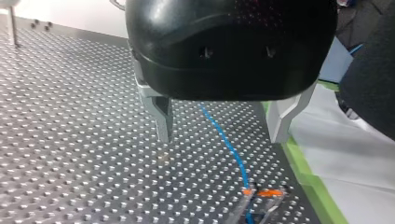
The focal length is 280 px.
[request] What distance separates point (329,145) from point (336,214)? [inches] Round it. Tell me briefly.
[reply] approx 9 inches
[request] Nearer to camera: point (336,214), or point (39,35)? Answer in a sentence.
[reply] Point (336,214) is closer.
[request] Range to point (139,138)? [inches] Round it. Tell me briefly.
[reply] Roughly 18 inches.
[request] How long would a straight line from point (39,35) to point (343,203) be? [inches] Round it. Answer in a sentence.
[reply] It's about 28 inches.
